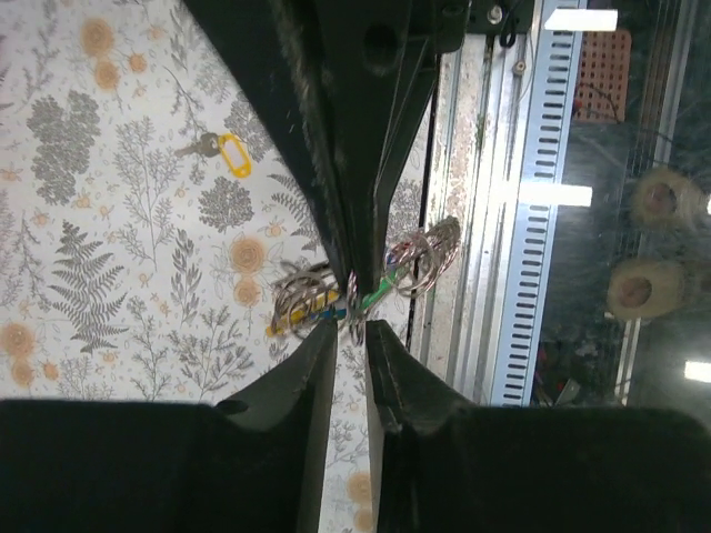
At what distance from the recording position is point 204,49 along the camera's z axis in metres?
0.45

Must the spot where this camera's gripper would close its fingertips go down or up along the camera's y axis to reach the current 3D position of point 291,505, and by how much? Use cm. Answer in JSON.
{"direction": "down", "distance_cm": 1.9}

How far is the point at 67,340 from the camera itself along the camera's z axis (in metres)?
0.51

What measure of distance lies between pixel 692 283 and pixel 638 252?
6.0 cm

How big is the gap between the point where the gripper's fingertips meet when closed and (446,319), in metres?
0.32

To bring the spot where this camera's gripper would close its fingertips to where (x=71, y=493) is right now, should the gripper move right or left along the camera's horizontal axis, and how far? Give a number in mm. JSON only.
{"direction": "left", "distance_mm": 16}

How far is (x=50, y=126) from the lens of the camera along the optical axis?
1.578 feet

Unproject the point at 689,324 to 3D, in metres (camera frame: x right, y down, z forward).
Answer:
(0.328, 0.052, 0.422)

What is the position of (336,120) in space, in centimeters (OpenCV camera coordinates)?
(-0.5, -3.6, 10.1)

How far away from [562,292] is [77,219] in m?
0.54

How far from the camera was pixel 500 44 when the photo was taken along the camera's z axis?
41.1 centimetres

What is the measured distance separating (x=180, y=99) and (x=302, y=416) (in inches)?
18.60

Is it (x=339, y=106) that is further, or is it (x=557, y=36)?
(x=557, y=36)

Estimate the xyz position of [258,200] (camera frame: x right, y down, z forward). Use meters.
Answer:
(-0.107, -0.077, 0.462)

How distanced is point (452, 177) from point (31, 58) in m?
0.48

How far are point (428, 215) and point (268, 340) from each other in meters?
0.22

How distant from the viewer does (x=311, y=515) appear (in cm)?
9.4

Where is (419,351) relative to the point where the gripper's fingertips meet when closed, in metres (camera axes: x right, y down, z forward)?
(0.069, 0.065, 0.311)

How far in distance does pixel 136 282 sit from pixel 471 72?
1.396 ft

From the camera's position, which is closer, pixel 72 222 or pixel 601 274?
pixel 601 274

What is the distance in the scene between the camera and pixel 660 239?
417mm

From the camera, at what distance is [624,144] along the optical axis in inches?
16.23

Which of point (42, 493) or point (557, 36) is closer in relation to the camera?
point (42, 493)

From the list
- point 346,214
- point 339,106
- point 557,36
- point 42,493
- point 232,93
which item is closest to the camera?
point 42,493

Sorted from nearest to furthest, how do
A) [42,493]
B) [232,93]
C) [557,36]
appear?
[42,493] → [557,36] → [232,93]

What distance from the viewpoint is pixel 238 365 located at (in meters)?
0.49

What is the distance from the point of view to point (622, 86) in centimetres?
40.7
